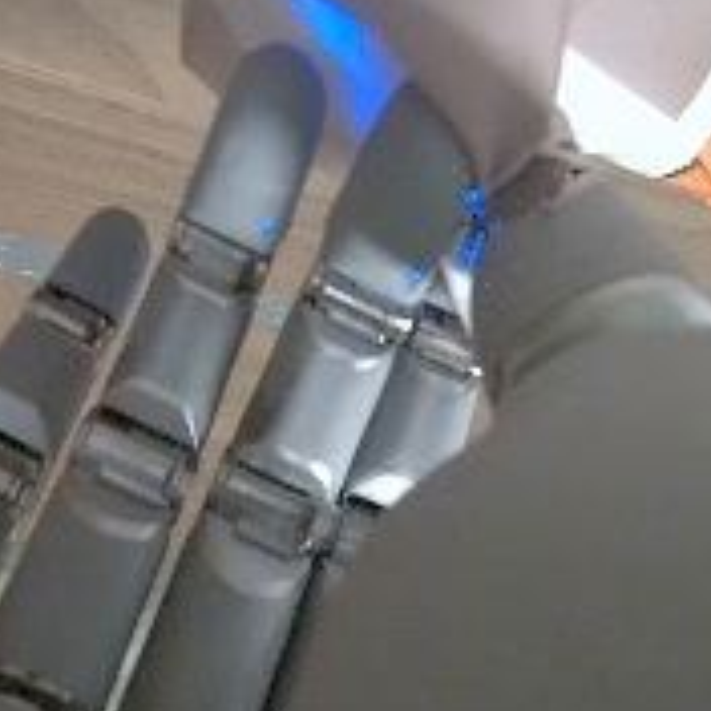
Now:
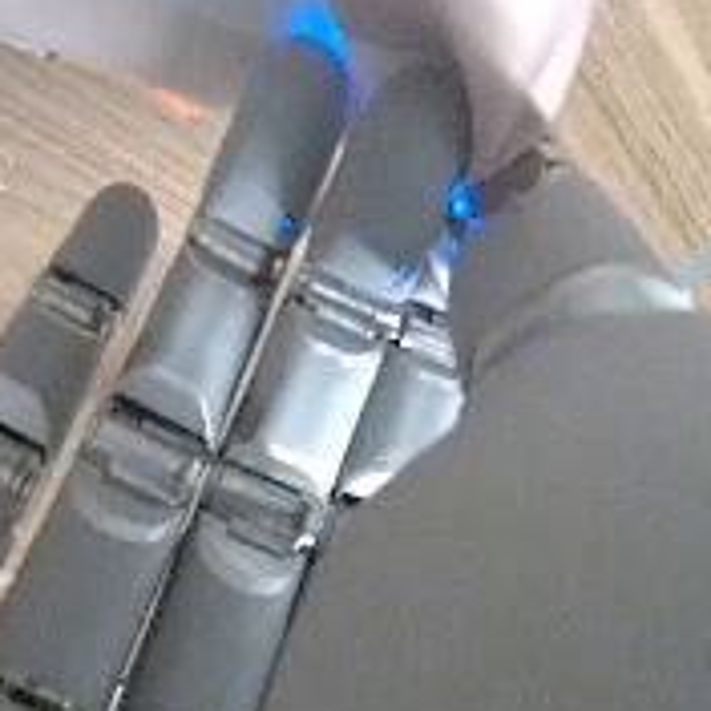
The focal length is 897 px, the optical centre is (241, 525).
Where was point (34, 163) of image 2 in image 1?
out of view
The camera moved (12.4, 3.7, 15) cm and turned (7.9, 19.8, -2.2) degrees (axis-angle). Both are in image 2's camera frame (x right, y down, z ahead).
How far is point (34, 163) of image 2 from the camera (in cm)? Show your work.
Match in image 1: out of view, so can't triangulate
Estimated depth ≈ 23.4 cm
